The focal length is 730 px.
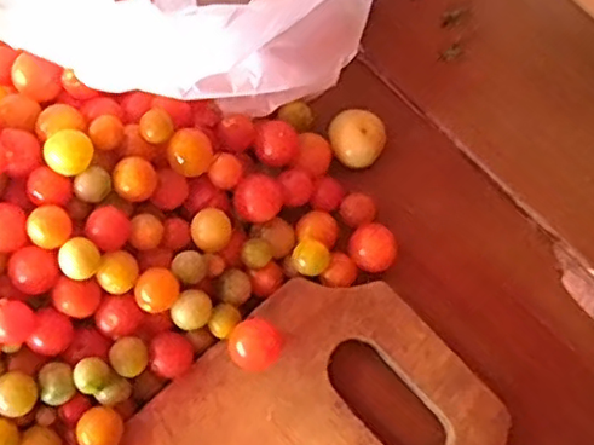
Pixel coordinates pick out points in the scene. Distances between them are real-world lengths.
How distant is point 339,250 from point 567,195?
0.12 metres

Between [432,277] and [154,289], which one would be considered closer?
[154,289]

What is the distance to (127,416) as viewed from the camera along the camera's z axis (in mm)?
303

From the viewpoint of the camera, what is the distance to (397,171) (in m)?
0.36

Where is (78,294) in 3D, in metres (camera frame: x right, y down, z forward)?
(-0.087, 0.029, 0.287)

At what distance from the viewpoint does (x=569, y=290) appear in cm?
34.5

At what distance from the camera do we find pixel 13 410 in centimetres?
27.7

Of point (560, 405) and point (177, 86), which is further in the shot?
point (560, 405)

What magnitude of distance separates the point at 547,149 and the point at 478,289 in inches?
3.15

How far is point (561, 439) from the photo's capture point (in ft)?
1.06

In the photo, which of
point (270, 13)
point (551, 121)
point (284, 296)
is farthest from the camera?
point (551, 121)

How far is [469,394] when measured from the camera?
12.28 inches

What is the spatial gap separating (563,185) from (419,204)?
7.1cm

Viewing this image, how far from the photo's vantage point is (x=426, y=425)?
0.32 metres

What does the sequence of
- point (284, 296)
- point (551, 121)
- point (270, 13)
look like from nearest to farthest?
point (270, 13) → point (284, 296) → point (551, 121)

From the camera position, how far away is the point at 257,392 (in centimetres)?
30.8

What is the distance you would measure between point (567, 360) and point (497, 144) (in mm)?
107

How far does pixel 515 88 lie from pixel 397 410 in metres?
0.17

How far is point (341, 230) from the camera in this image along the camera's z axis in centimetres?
33.7

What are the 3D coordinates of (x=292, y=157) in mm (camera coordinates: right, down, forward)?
(-2, -29, 327)

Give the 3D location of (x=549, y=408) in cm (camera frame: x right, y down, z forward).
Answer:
(11.3, 8.3, 32.9)

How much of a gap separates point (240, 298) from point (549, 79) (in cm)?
19.4
